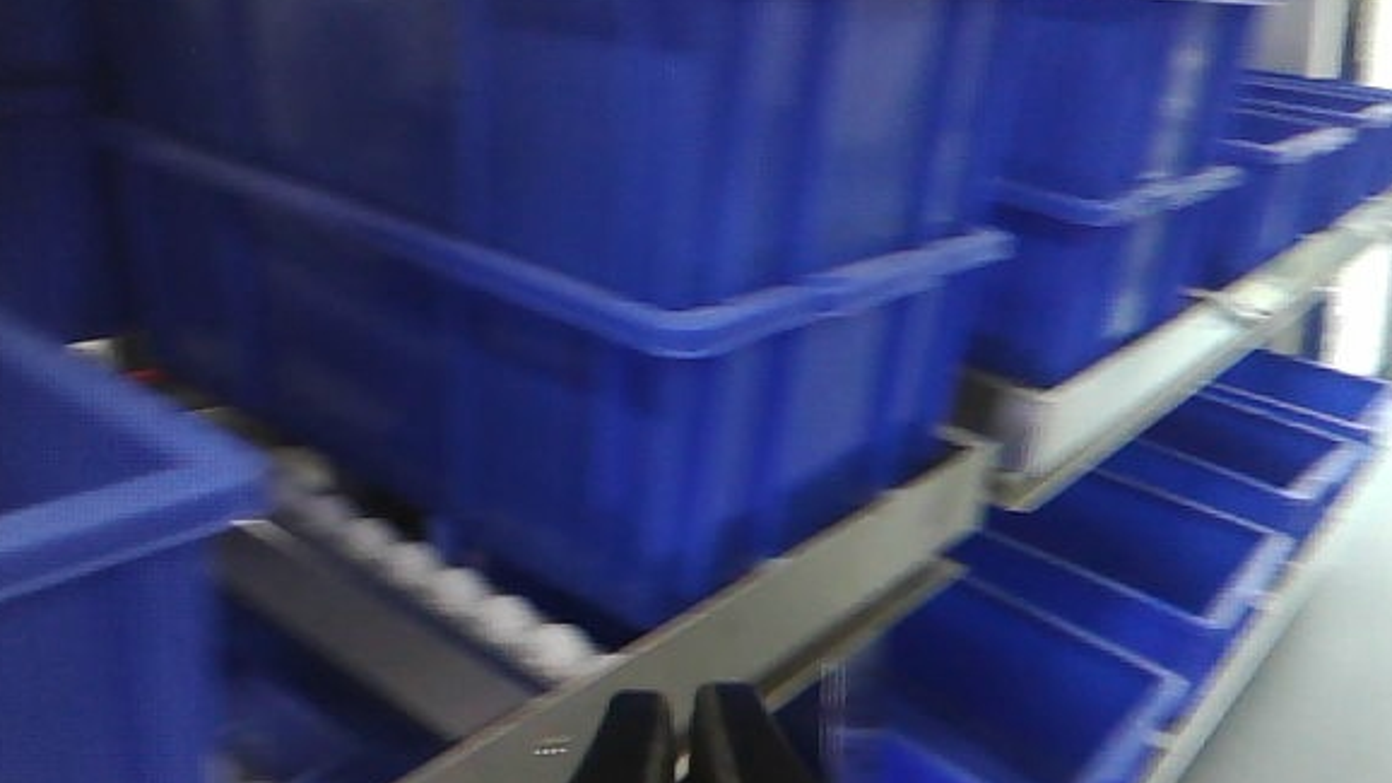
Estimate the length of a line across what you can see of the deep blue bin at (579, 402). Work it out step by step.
True span ≈ 52.6 cm
Edges: (161, 356), (936, 442)
Span in pixels = √((936 - 161)² + (442 - 356)²) = 780 px
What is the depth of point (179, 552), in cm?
34.6
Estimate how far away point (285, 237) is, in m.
0.674
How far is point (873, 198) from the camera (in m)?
0.640
